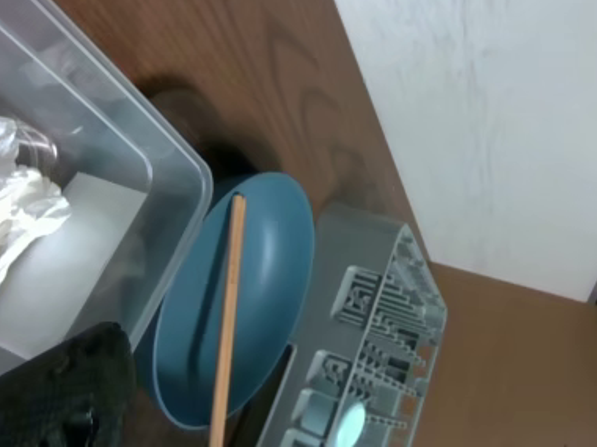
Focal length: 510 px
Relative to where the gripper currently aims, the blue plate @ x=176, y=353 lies 0.151 meters to the left and 0.242 meters down.
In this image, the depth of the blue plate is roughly 0.406 meters.
